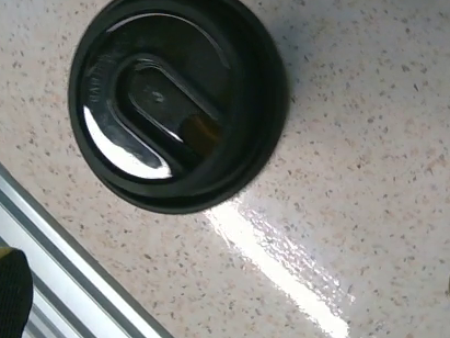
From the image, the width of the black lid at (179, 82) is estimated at 8.2 centimeters.
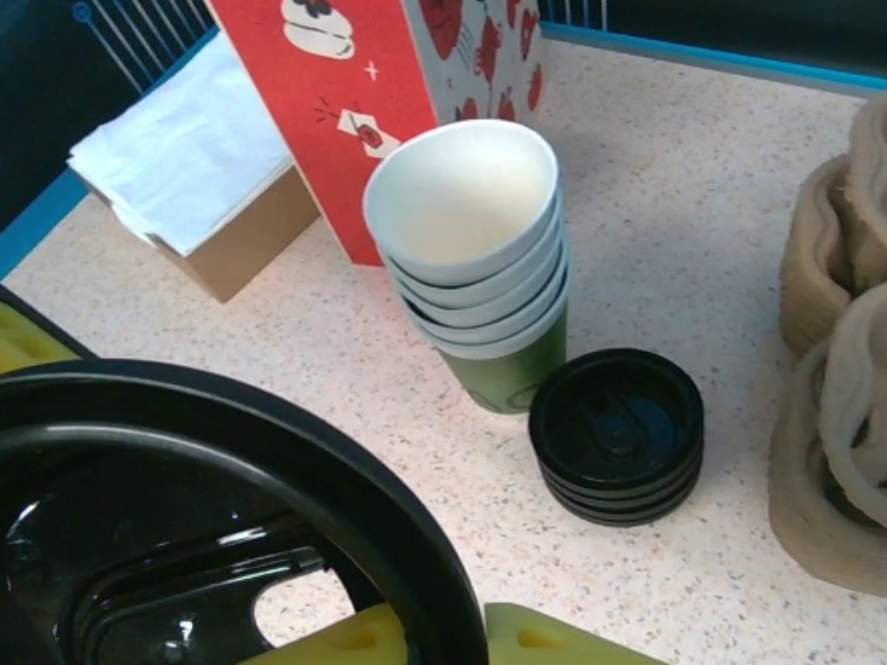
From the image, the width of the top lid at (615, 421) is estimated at 8.8 centimeters.
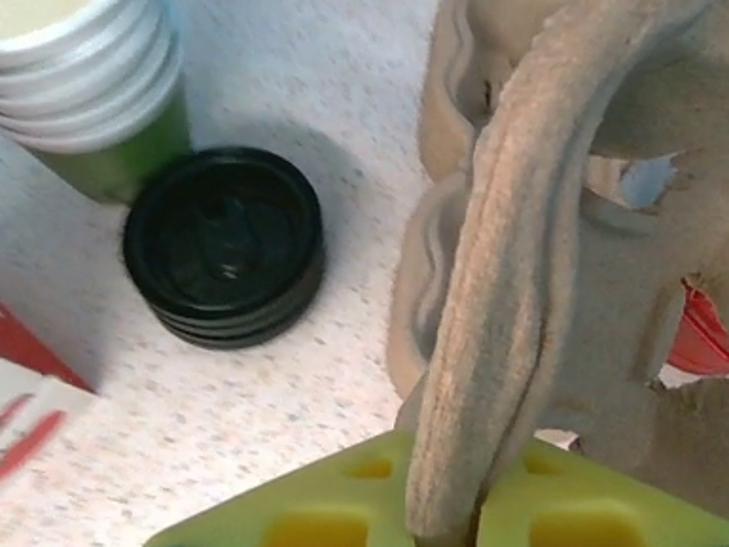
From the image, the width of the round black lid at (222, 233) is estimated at 8.7 centimeters.
